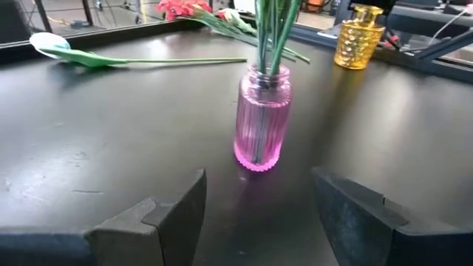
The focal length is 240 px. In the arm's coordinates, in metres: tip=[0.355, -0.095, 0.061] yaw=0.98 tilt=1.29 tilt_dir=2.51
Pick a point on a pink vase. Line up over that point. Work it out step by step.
Pink vase: at (264, 94)
Going straight down, the gripper lands at: (239, 253)
Error right in the image ≈ 0.011 m
Error up in the image ≈ 0.090 m
Image right, in the arm's axes = (cos(yaw), sin(yaw)) = (cos(0.98), sin(0.98)) = (0.557, 0.830)
Image up, in the arm's axes = (-sin(yaw), cos(yaw)) = (-0.830, 0.557)
Move = error right * image right + error up * image up = 0.011 * (0.557, 0.830) + 0.090 * (-0.830, 0.557) = (-0.069, 0.059) m
Target = tip + move = (0.355, -0.095) + (-0.069, 0.059) = (0.286, -0.036) m
Length of the move = sqrt((-0.069)^2 + 0.059^2) = 0.091 m
Lined up before the move (within 0.02 m)? 0.091 >= 0.02, so no
